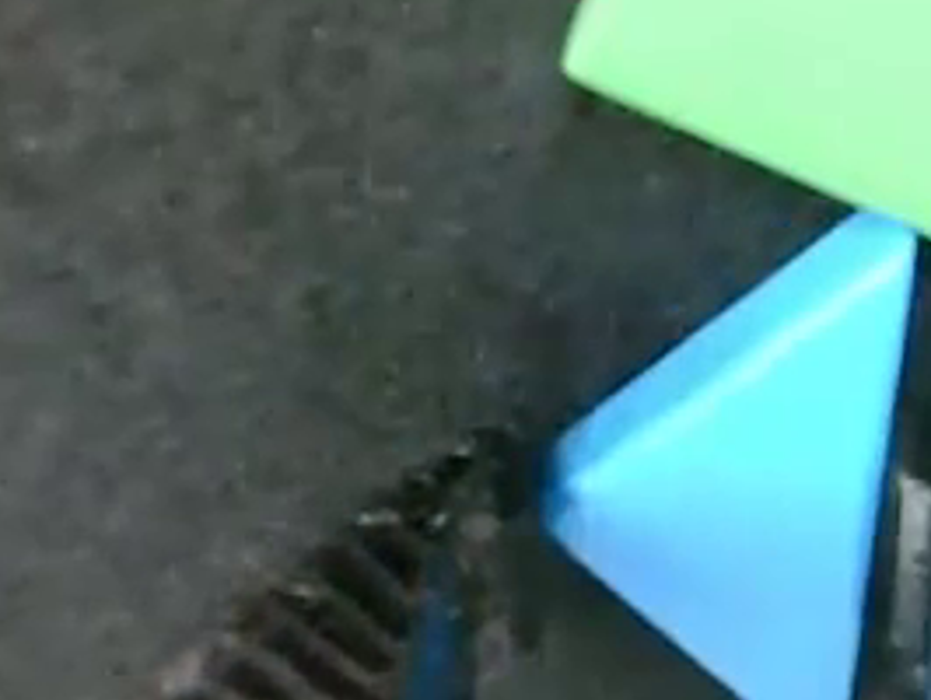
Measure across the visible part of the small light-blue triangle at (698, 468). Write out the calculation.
Actual size: about 2.5 cm
Opposite edges: (559, 448), (881, 496)
Size in the image = sqrt((881 - 559)^2 + (496 - 448)^2) = 326 px
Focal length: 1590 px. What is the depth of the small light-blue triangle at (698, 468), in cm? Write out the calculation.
Depth = focal length * actual size / size in the image = 1590 * 2.5 / 326 = 12.2 cm
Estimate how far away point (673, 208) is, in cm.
11.3
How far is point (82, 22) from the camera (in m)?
0.11
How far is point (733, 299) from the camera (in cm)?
11.8
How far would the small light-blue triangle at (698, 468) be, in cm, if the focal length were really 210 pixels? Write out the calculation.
Depth = focal length * actual size / size in the image = 210 * 2.5 / 326 = 1.6 cm
